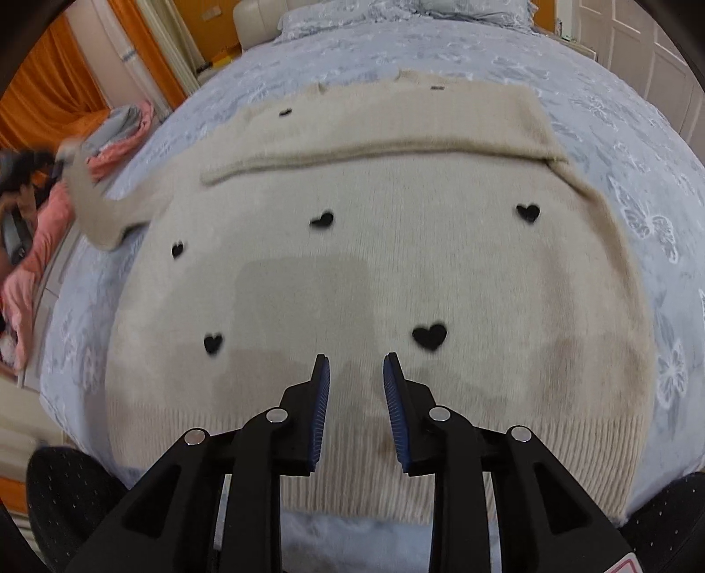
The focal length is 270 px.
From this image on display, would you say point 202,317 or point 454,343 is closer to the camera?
point 454,343

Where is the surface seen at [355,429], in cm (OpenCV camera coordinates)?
(0.1, 7.4, 14.0)

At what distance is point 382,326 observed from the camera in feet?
0.54

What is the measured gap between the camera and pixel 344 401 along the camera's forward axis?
148 millimetres

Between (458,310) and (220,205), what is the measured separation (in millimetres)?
250

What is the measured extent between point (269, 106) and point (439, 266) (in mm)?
407

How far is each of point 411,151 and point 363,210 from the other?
8.8 centimetres

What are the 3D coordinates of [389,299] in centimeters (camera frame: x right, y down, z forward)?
(2.2, 0.2, 17.0)

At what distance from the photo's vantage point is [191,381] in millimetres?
173

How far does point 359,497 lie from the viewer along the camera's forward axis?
0.402 feet

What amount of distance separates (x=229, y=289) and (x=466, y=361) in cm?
17.8

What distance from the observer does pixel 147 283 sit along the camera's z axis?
0.752 ft

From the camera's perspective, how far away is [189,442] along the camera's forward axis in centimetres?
6.3

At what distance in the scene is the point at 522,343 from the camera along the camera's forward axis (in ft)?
0.45

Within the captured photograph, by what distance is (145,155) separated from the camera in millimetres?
486

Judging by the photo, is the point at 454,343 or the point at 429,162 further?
the point at 429,162

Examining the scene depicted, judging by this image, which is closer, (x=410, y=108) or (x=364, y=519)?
(x=364, y=519)

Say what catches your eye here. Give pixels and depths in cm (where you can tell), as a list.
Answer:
- grey butterfly bedspread [652, 185]
- sweater [375, 273]: 18.0 cm
